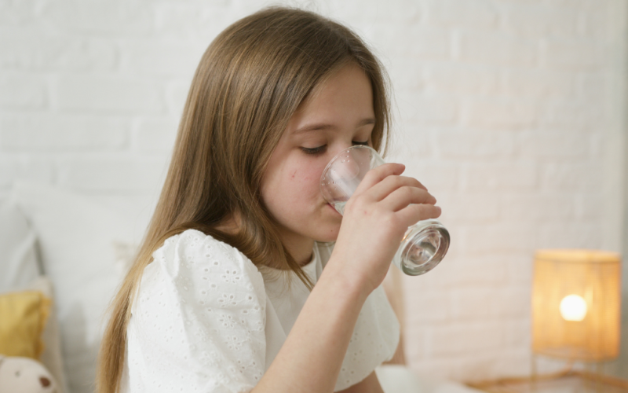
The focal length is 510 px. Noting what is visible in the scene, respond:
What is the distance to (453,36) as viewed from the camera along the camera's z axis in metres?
1.53

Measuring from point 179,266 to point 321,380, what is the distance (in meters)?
0.20

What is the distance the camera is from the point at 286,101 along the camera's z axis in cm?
66

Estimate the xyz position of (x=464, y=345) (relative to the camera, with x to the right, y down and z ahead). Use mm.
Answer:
(470, 465, 1586)

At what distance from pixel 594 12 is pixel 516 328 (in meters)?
1.08

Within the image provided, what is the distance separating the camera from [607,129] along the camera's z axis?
1727 mm

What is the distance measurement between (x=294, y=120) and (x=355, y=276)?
0.24 metres

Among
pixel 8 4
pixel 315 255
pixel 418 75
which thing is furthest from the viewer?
pixel 418 75

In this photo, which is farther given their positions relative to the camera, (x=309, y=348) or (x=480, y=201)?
(x=480, y=201)

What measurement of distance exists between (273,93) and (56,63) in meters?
0.78

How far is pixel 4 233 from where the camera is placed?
103 cm

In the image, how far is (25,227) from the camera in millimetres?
1077

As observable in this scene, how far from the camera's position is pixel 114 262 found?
1071mm

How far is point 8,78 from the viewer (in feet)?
3.82

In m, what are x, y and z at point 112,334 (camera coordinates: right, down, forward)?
(-0.27, 0.18, 0.68)

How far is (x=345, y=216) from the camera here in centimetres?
55

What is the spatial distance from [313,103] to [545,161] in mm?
1272

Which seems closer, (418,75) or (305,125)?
(305,125)

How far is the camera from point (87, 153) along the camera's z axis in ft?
3.99

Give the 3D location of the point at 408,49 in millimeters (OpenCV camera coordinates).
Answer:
(277, -429, 1486)

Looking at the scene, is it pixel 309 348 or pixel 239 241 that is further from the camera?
pixel 239 241

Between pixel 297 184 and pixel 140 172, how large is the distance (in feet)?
2.40

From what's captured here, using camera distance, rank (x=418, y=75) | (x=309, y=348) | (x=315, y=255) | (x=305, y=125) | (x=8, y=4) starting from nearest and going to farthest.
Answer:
1. (x=309, y=348)
2. (x=305, y=125)
3. (x=315, y=255)
4. (x=8, y=4)
5. (x=418, y=75)
